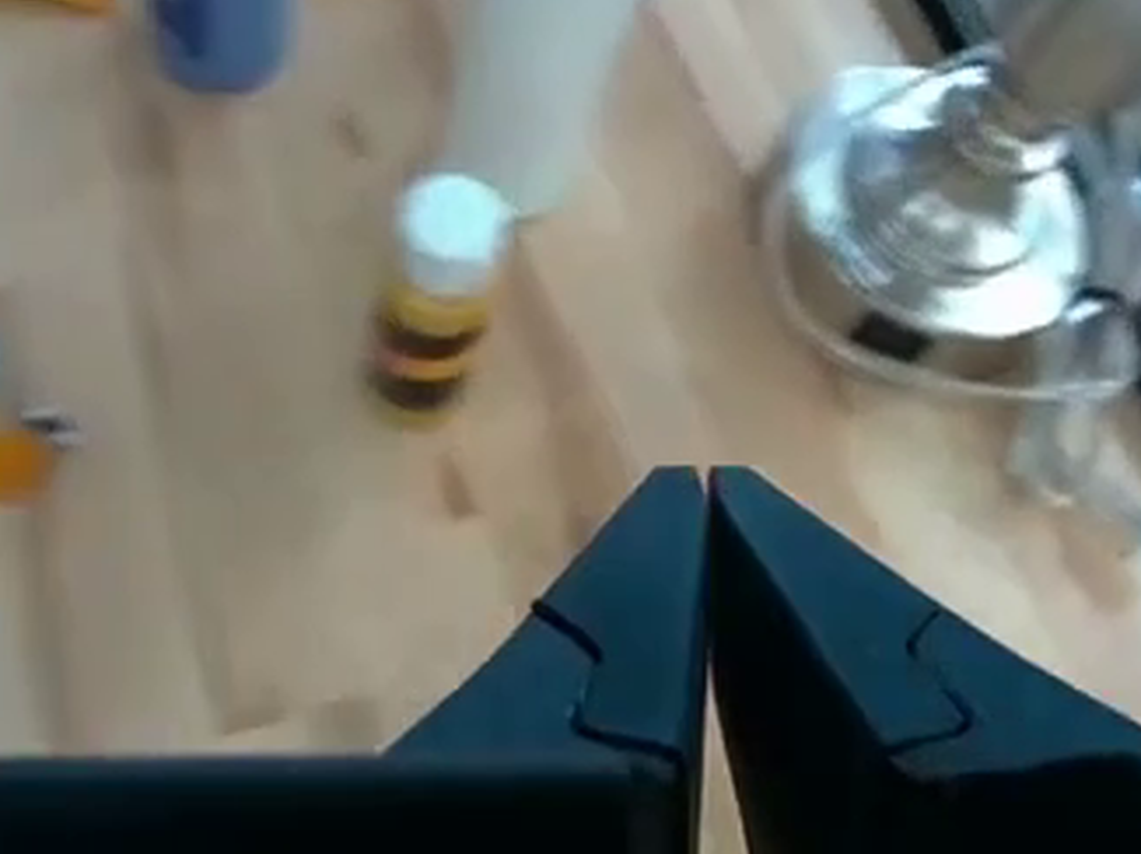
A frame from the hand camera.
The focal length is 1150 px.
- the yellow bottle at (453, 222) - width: 2.7 cm
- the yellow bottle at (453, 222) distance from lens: 29.3 cm
